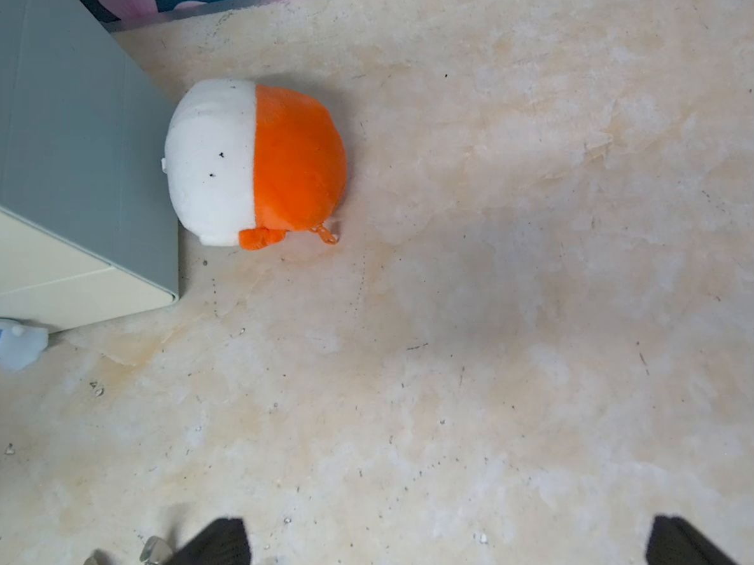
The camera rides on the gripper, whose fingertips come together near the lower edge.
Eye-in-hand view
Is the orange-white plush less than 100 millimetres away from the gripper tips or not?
No.
